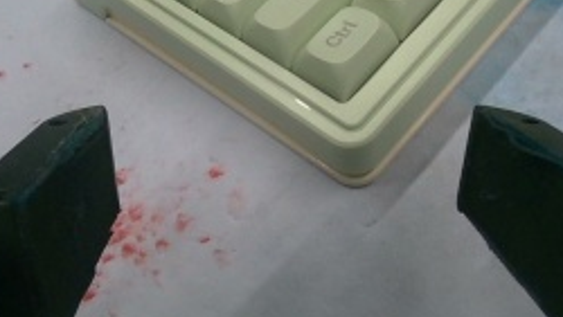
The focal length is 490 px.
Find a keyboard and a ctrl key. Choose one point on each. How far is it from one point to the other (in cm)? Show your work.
Keyboard: at (325, 5), depth ≈ 12.8 cm
Ctrl key: at (354, 41), depth ≈ 11.9 cm
Offset across the image ≈ 1.3 cm
Depth offset = 12.8 − 11.9 = 0.9 cm
Total distance = √(offset across the image² + depth offset²) = √(1.3² + 0.9²) = 1.6 cm
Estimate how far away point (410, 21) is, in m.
0.12
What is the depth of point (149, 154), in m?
0.16
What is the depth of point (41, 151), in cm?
8.4
